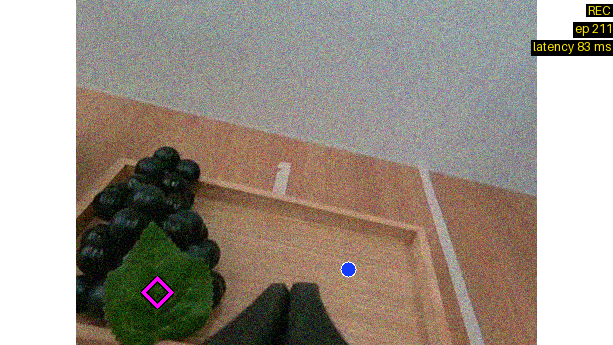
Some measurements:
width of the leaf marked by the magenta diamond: 54 mm
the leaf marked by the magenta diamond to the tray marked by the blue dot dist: 148 mm
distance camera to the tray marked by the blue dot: 318 mm
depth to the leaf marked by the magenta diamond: 209 mm
